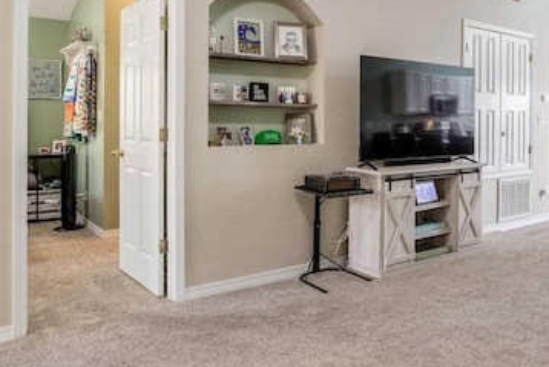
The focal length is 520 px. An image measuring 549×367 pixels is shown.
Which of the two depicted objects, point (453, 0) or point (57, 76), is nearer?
point (453, 0)

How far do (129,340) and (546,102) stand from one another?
5.26 meters

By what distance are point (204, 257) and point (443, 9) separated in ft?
10.3

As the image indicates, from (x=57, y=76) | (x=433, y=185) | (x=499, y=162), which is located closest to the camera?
(x=433, y=185)

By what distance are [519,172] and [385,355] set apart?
12.6 ft

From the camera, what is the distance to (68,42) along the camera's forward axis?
6966 mm

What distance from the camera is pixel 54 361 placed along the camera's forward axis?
2655 millimetres

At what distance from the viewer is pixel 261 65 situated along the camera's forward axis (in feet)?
13.1

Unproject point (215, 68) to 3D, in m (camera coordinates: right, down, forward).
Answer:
(-0.42, -0.85, 3.83)

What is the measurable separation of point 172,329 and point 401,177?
6.25 ft

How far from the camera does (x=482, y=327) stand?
2821mm

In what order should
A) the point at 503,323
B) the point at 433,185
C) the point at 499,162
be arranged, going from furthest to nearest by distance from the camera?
the point at 499,162 → the point at 433,185 → the point at 503,323

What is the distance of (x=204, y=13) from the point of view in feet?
11.1

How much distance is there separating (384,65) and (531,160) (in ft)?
9.39

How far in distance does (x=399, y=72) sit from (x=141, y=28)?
1.94 meters

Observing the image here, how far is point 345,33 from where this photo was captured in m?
4.01

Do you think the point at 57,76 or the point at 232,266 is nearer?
the point at 232,266

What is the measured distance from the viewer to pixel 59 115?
7047mm

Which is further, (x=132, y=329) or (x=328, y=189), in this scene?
(x=328, y=189)

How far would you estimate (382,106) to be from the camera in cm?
392

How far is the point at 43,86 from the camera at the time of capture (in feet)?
22.6

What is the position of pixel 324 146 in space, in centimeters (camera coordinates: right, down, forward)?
(39, -29, 399)

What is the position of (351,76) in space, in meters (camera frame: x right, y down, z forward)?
(0.62, -0.86, 4.07)
